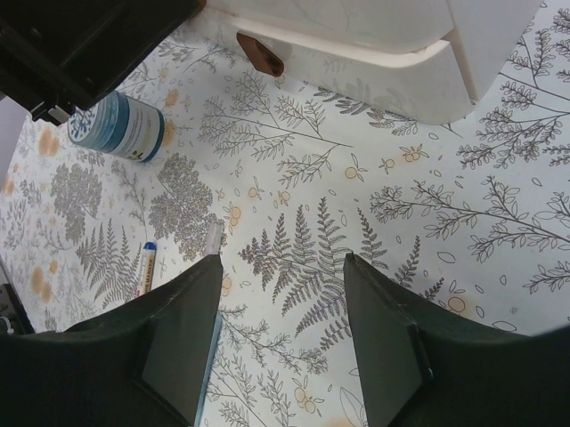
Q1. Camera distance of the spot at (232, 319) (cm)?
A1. Approximately 28.8 cm.

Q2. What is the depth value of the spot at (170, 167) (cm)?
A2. About 36.0 cm from the camera.

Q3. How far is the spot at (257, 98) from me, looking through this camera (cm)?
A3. Approximately 30.2 cm.

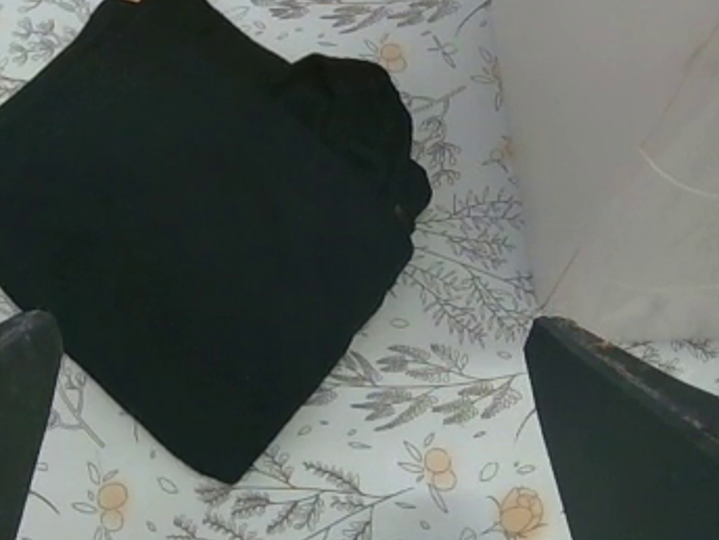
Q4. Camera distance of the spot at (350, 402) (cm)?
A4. Approximately 35.8 cm.

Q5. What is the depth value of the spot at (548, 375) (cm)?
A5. About 14.4 cm from the camera.

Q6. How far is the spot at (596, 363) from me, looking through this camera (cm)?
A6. Approximately 12.2 cm.

